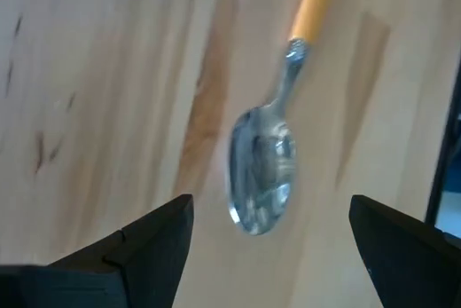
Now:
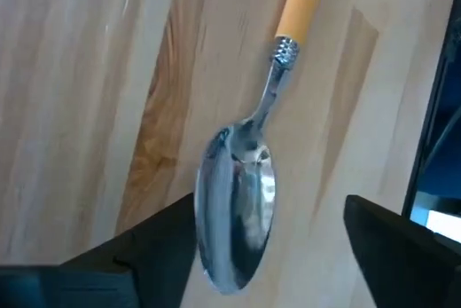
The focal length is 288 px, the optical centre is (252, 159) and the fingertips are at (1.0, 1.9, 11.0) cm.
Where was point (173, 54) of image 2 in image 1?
[214, 53]
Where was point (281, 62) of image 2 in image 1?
[292, 61]
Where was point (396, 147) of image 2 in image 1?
[417, 137]
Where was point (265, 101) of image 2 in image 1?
[282, 91]
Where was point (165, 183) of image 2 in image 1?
[209, 149]
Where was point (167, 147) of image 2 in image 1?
[211, 123]
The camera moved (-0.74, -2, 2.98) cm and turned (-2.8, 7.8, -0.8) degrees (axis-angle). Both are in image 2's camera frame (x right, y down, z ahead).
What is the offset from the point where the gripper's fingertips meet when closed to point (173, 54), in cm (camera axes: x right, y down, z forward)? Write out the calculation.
Same point in image 1: (214, 53)
Lens distortion: small
Corrected for the turn = (214, 53) rotated by (2.8, -7.8, 0.8) degrees = (174, 33)
Disparity in y = 33 - 54 = -21 px
Pixels from centre = 33 - 159 = -126 px
Depth = (focal length × move down - pixels from centre × move ahead) / disparity = (288 × (-2) - (-126) × 2.98) / (-21) = (-576 - (-375.48)) / (-21) = -200.52 / (-21) = 9.5 cm
Right of the camera = (x - centre x) × depth / focal length = (173 - 252) × 9.5 / 288 = -2.6 cm
Down from the camera = (y - centre y) × depth / focal length = (54 - 159) × 9.5 / 288 = -3.5 cm
From the fingertips = (right, down, depth) - fingertips = (-2.6, -3.5, 9.5) - (1.0, 1.9, 11.0) = (-3.6, -5.4, -1.5) cm
Between the fingers? no
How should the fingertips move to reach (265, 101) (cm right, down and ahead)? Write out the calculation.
Same point in image 1: (282, 91)
Lens distortion: small
Corrected for the turn = (282, 91) rotated by (2.8, -7.8, 0.8) degrees = (244, 76)
Disparity in y = 76 - 101 = -25 px
Pixels from centre = 76 - 159 = -83 px
Depth = (focal length × move down - pixels from centre × move ahead) / disparity = (288 × (-2) - (-83) × 2.98) / (-25) = (-576 - (-247.34)) / (-25) = -328.66 / (-25) = 13.1 cm
Right of the camera = (x - centre x) × depth / focal length = (265 - 252) × 13.1 / 288 = 0.6 cm
Down from the camera = (y - centre y) × depth / focal length = (101 - 159) × 13.1 / 288 = -2.6 cm
From the fingertips = (right, down, depth) - fingertips = (0.6, -2.6, 13.1) - (1.0, 1.9, 11.0) = (-0.4, -4.5, 2.1) cm
Between the fingers? no
